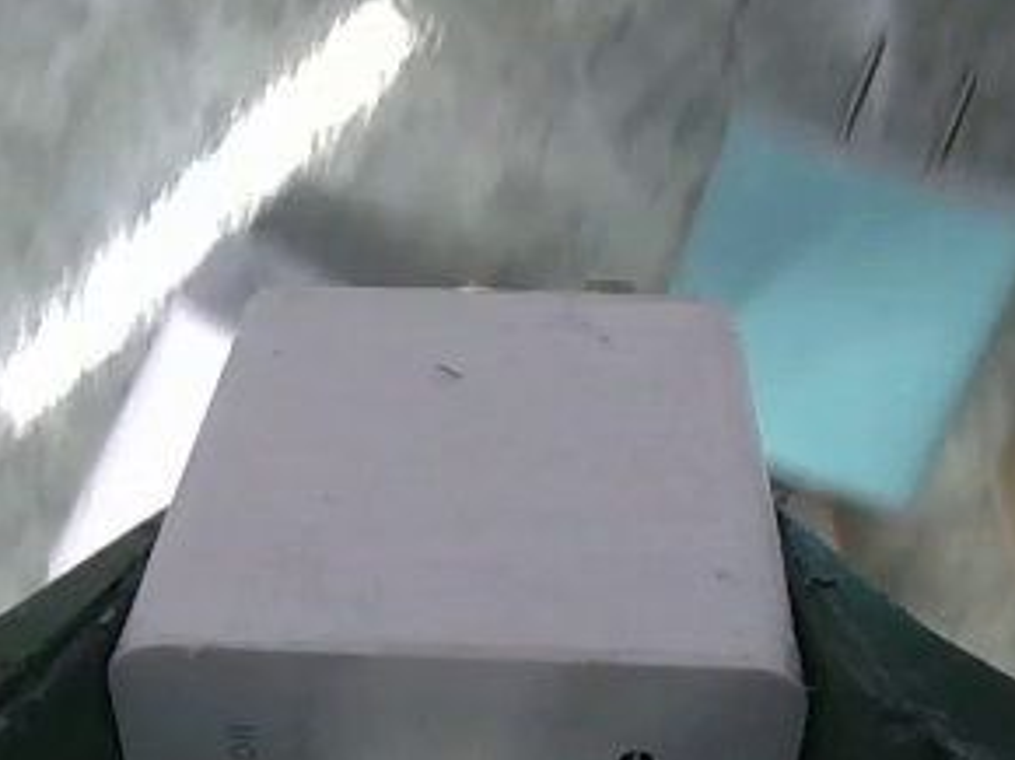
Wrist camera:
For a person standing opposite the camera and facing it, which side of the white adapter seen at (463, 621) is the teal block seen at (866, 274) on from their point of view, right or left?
Left
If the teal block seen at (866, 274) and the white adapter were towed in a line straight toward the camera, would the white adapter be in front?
Yes
